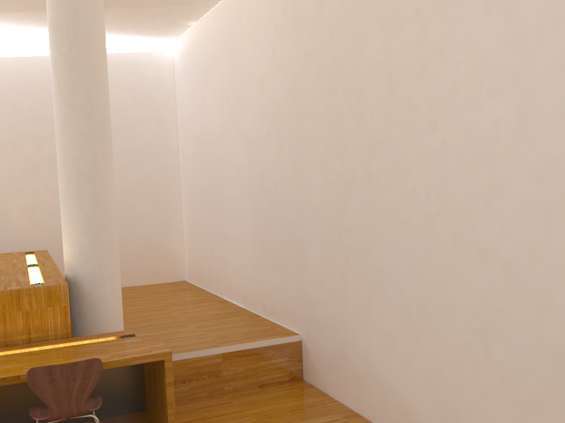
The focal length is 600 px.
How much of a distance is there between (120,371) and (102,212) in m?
1.24

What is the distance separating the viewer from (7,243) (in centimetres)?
736

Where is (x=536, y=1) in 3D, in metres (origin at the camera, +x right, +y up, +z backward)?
(1.07, 0.89, -2.56)

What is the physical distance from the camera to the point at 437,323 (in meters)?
3.27

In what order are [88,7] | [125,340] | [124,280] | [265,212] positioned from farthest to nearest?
[124,280], [265,212], [88,7], [125,340]

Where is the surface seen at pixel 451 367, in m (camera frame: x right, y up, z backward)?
(0.90, -0.84, -3.19)

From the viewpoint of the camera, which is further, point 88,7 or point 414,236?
point 88,7

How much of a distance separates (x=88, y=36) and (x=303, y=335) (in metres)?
2.89

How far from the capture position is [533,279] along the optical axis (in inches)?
104

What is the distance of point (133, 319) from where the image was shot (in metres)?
5.84

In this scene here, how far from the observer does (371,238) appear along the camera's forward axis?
3.85 meters

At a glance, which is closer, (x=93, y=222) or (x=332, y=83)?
(x=332, y=83)

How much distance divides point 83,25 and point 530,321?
3.78m

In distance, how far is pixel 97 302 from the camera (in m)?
4.68

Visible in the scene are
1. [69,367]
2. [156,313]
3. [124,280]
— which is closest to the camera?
[69,367]

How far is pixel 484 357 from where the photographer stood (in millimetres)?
2956

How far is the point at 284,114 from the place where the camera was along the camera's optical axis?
4.98m

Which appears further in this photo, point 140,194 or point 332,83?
point 140,194

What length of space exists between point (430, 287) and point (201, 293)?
427 cm

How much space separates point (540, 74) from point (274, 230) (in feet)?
10.2

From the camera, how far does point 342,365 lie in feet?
14.1

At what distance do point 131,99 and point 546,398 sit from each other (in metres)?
6.60

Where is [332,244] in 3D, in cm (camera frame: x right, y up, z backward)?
(36, -24, -434)
